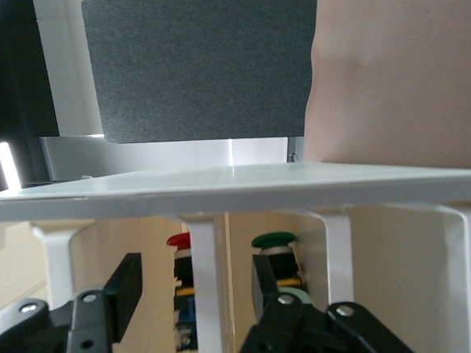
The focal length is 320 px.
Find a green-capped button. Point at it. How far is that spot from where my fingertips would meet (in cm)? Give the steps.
Where the fingertips would meet: pixel (195, 280), depth ≈ 16.4 cm
Green-capped button: pixel (272, 239), depth ≈ 26.2 cm
Forward = object depth − fingertip depth = 26.2 − 16.4 = 9.8 cm
Right of the fingertips ≈ 5.9 cm
Down from the fingertips ≈ 0.3 cm
Total distance = √(forward² + right² + down²) = √(9.8² + 5.9² + 0.3²) = 11.4 cm
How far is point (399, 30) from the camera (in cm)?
25.8
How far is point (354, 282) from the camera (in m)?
0.159
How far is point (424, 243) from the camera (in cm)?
18.8
